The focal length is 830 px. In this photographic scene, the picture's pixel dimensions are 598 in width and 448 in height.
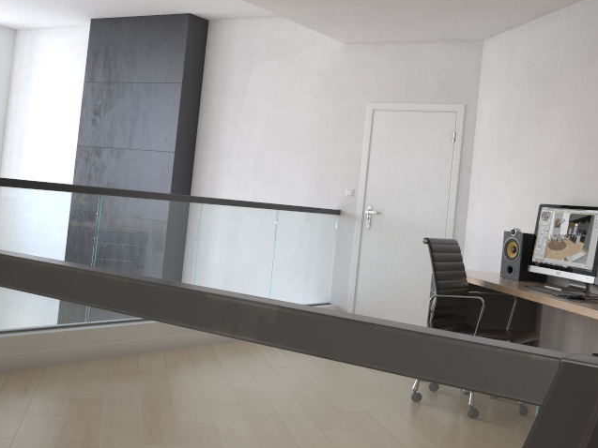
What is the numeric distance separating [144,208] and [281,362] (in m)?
4.84

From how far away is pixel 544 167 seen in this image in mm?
5940

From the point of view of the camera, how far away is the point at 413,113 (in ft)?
24.7

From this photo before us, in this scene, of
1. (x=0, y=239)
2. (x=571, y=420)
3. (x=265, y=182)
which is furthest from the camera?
(x=265, y=182)

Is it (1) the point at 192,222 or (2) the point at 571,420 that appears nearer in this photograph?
(2) the point at 571,420

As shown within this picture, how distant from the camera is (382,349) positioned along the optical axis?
92cm

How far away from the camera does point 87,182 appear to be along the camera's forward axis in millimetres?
9362

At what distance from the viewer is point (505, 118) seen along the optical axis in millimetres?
6632

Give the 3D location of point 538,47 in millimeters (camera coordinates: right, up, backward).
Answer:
(1794, 1326, -6180)

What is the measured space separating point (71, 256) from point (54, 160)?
5.24m

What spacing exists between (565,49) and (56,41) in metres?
6.70

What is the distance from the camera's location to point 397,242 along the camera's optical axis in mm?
7579

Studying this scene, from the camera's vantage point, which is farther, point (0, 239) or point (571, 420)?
point (0, 239)

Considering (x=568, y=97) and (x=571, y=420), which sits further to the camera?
(x=568, y=97)

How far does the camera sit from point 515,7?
5961 millimetres

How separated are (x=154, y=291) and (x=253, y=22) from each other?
7.77 metres

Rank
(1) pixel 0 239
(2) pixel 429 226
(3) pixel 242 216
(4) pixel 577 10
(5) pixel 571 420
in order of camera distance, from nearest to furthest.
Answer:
(5) pixel 571 420, (1) pixel 0 239, (4) pixel 577 10, (3) pixel 242 216, (2) pixel 429 226

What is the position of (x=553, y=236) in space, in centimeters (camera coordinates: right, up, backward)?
(165, -8, -543)

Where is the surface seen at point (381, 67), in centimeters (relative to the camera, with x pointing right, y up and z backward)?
(77, 147, -773)

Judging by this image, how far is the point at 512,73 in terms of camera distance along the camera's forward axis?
6581 millimetres

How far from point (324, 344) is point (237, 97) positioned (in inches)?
309

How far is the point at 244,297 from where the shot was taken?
1051 mm

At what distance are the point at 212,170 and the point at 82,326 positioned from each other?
7.64 meters
